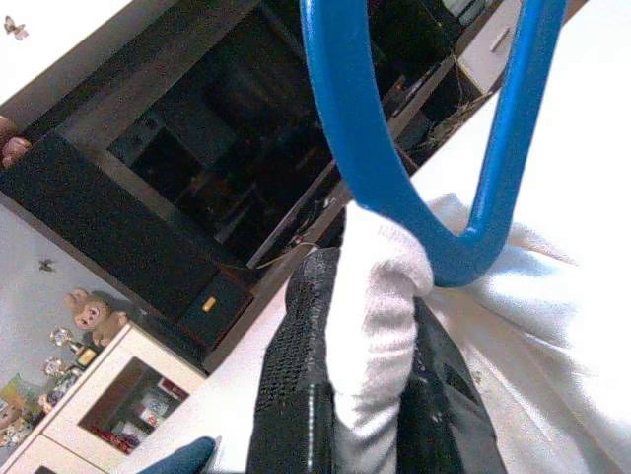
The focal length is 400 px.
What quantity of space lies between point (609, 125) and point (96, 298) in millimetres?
1441

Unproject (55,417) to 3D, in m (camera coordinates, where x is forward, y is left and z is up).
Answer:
(1.069, 0.704, -0.485)

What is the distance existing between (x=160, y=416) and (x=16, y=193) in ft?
2.468

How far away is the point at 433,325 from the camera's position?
0.073 m

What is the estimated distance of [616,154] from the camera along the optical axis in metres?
0.299

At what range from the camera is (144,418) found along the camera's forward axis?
3.901ft

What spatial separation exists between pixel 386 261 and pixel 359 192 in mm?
13

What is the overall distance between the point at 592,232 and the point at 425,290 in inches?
9.97

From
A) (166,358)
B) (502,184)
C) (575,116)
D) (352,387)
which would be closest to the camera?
(352,387)

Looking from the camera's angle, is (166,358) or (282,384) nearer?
(282,384)

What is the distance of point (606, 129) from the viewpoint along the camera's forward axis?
1.086 feet

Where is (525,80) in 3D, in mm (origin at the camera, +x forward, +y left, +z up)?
(99, -52, 39)

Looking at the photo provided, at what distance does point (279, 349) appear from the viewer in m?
0.067

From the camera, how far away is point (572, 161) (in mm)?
337

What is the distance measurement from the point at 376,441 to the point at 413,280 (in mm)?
24

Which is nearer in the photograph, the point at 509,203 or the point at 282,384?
the point at 282,384

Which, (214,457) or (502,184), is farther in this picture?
(214,457)

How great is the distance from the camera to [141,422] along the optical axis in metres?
1.184

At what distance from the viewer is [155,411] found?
1206 millimetres

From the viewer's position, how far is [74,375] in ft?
4.118

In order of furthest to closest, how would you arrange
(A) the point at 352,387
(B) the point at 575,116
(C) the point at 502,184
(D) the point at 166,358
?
(D) the point at 166,358
(B) the point at 575,116
(C) the point at 502,184
(A) the point at 352,387

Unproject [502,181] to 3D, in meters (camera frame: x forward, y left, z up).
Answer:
(0.093, -0.043, 0.013)

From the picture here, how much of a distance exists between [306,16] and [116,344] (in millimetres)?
1249
